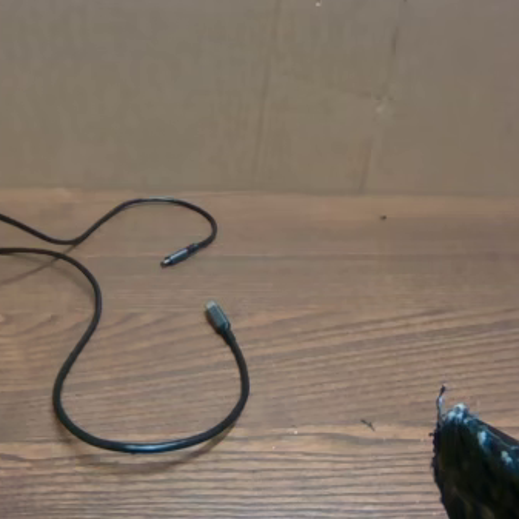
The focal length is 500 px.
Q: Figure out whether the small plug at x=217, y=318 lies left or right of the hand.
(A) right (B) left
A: (A) right
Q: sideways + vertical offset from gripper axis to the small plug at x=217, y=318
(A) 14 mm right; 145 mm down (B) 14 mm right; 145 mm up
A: (A) 14 mm right; 145 mm down
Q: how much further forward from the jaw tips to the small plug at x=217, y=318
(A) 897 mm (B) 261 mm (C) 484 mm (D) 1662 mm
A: (B) 261 mm
